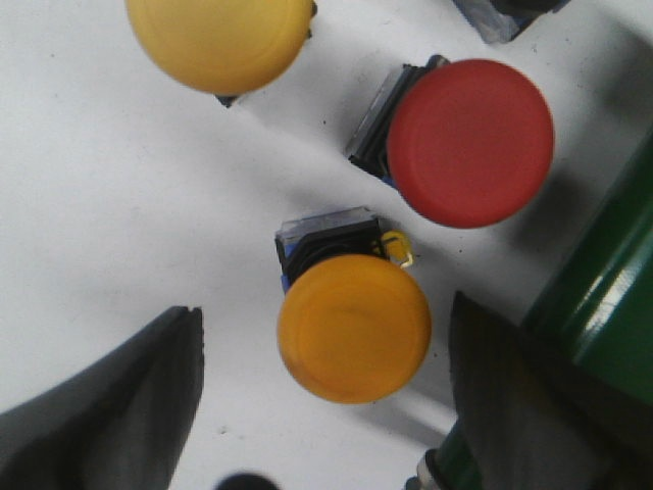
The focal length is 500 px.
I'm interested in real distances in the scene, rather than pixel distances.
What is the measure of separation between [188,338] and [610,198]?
0.377 feet

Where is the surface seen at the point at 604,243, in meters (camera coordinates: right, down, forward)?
(0.073, 0.006, 0.133)

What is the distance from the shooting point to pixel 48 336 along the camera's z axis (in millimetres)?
192

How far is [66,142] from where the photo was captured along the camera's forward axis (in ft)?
0.58

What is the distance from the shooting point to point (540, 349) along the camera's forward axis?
0.09 metres

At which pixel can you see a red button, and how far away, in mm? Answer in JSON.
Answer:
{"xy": [468, 141], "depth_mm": 113}

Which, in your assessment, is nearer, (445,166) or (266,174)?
(445,166)

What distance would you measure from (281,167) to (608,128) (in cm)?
12.5

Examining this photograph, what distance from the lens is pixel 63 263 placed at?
0.613 ft

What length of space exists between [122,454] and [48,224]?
0.13 meters

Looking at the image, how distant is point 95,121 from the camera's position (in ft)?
0.58

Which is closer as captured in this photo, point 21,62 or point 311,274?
point 311,274

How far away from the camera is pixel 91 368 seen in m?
0.09

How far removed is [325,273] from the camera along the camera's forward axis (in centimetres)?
12.0

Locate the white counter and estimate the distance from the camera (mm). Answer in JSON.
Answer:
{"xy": [103, 205], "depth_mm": 183}

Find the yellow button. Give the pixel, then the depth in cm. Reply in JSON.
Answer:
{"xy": [354, 327], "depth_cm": 12.1}

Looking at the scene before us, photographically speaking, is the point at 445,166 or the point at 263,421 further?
the point at 263,421

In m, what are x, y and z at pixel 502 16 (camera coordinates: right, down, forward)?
(0.056, -0.065, 0.160)

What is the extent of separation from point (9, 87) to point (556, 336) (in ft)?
0.62

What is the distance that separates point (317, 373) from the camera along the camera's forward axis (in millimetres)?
123
